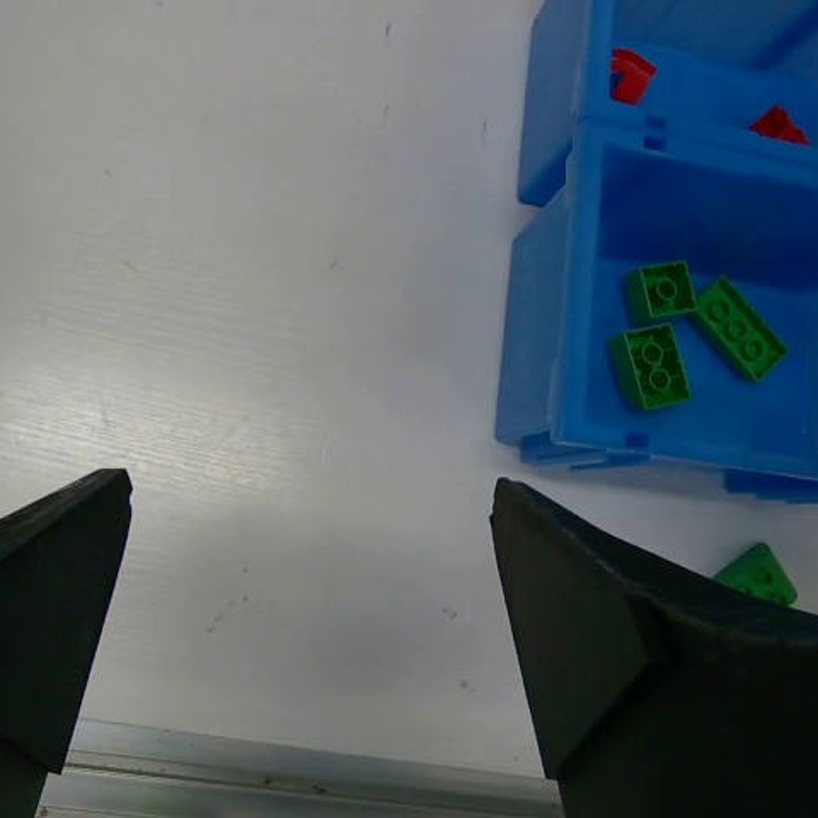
Query: If the robot grabbed at the view's centre and missed the green lego @ (x=658, y=288), which way should the next attempt move, right or left?
Result: Right.
Query: Which border of the frame, left or right, lies nearest the blue bin @ (x=789, y=230)?
Result: Right.
Query: From the camera's own point of view, is the green lego @ (x=658, y=288) toward its right or left?
Result: Right.
